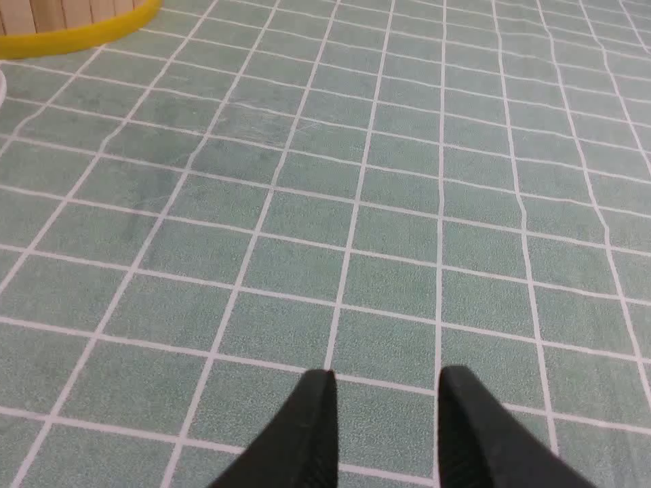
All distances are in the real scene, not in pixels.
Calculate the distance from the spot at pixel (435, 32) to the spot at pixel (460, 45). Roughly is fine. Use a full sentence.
Measured in 3D, the distance from the spot at pixel (435, 32) to the spot at pixel (460, 45) is 3cm.
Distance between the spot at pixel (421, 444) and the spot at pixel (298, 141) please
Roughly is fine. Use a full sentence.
The distance of the spot at pixel (421, 444) from the spot at pixel (298, 141) is about 22cm.
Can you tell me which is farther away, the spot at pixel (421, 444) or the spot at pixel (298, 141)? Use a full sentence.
Between the spot at pixel (421, 444) and the spot at pixel (298, 141), the greater distance from the camera belongs to the spot at pixel (298, 141).
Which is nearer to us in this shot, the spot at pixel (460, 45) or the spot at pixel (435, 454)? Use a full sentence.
Of the spot at pixel (460, 45) and the spot at pixel (435, 454), nearest the camera position is the spot at pixel (435, 454).
